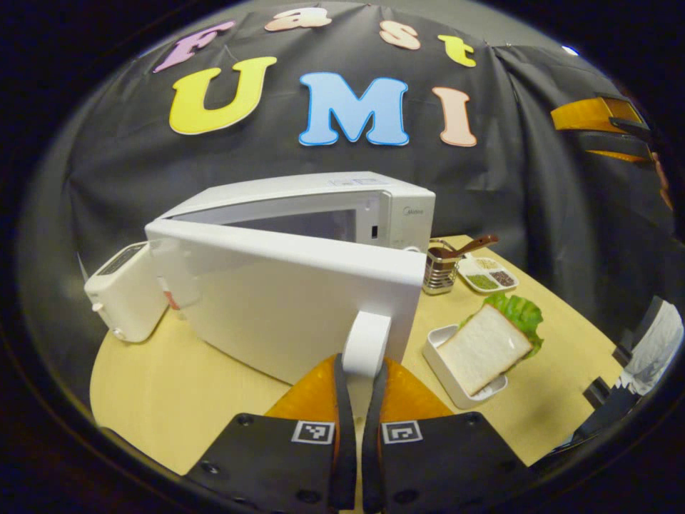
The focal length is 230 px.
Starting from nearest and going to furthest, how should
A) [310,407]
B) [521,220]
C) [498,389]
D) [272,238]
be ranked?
[310,407]
[272,238]
[498,389]
[521,220]

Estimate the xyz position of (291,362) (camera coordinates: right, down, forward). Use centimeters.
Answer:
(-5.6, 12.7, 21.6)

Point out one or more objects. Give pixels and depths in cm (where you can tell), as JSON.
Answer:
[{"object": "toaster", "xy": [125, 297]}, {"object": "microwave oven", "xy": [300, 235]}, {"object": "sandwich tray", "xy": [449, 375], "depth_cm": 25.7}, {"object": "table", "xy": [185, 385], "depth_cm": 26.0}, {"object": "cutlery holder", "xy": [440, 271], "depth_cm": 47.1}]

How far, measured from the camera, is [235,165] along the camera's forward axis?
0.552m

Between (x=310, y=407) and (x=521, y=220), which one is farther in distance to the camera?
(x=521, y=220)

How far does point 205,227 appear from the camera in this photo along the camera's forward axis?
0.174m

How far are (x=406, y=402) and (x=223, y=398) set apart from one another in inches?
12.96

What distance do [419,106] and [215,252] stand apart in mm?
803

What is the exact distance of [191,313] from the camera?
0.851 ft

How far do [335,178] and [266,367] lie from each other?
390mm

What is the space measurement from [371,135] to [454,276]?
1.739ft

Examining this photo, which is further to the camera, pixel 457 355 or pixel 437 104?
pixel 437 104

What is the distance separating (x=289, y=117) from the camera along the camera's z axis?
1.750 ft

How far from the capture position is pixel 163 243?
18.8 cm

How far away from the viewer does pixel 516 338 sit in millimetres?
218

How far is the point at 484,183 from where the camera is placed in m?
0.731

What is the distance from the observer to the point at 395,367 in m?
0.117

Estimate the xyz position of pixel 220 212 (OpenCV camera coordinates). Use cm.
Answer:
(-17.3, -7.2, 28.5)
